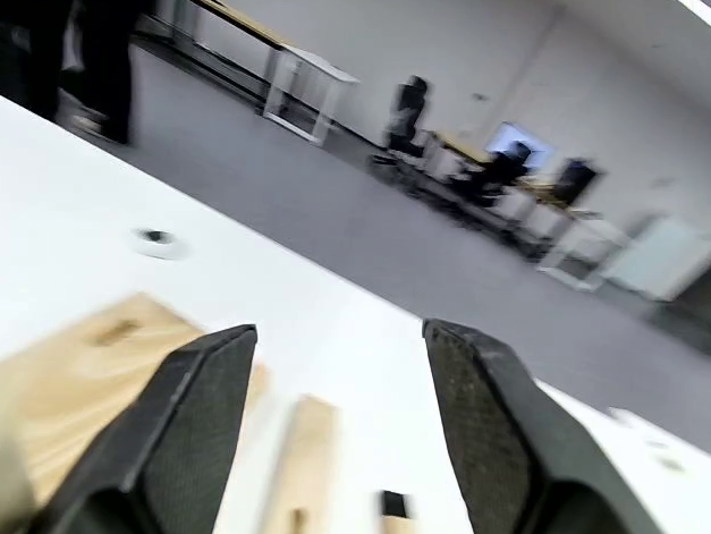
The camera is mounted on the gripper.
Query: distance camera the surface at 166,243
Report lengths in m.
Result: 0.371
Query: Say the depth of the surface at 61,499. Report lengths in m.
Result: 0.045
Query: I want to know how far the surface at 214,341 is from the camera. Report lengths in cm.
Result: 8.0
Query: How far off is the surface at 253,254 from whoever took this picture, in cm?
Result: 41.9
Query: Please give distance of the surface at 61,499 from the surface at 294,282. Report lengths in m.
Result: 0.371
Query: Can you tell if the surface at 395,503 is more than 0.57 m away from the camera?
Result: nope
